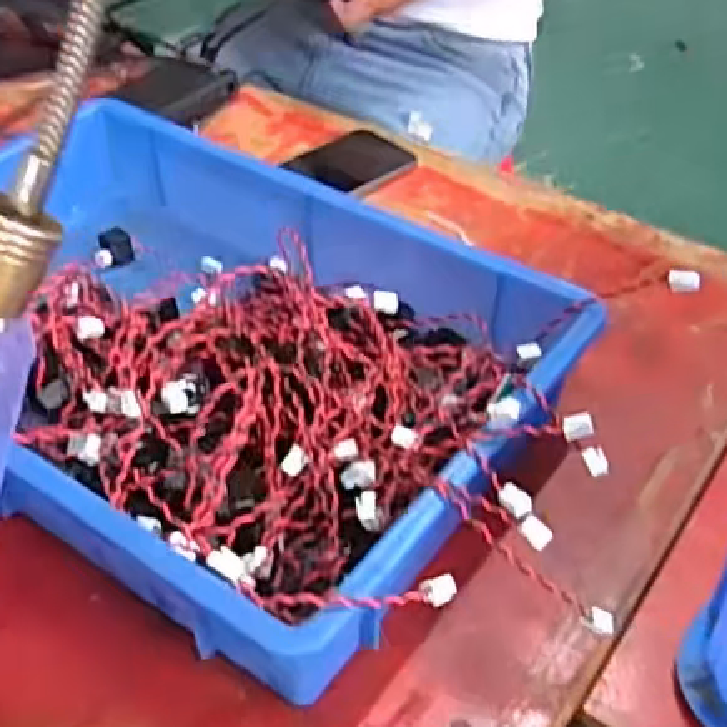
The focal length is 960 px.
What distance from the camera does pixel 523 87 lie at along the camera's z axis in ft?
3.855

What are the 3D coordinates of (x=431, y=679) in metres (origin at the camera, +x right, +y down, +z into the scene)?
(0.033, 0.154, 0.463)

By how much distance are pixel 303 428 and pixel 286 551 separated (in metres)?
0.065

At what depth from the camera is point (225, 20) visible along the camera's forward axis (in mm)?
1058

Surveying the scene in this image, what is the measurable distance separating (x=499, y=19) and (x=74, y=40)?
997 millimetres

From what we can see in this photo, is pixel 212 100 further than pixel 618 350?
Yes

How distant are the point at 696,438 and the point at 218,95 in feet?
1.718

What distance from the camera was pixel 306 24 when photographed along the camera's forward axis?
1.149m

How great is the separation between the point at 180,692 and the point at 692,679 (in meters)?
0.252

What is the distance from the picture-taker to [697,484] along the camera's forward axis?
548 millimetres

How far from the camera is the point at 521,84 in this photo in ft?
3.846

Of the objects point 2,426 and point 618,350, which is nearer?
point 2,426

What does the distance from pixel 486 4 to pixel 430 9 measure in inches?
2.80

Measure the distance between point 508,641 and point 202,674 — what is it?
0.153 metres

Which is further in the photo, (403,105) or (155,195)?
(403,105)

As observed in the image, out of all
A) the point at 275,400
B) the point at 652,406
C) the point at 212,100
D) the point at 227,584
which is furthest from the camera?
the point at 212,100

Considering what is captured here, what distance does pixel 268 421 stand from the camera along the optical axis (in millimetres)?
514

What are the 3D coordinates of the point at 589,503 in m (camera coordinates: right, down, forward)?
(0.130, 0.080, 0.545)

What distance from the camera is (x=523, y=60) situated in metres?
1.172

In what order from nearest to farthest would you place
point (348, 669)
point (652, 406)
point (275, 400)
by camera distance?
point (348, 669) → point (275, 400) → point (652, 406)

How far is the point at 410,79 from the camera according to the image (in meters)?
1.086

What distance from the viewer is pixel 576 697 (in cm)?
46.0

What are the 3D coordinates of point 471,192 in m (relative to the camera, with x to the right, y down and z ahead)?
(0.090, -0.142, 0.788)
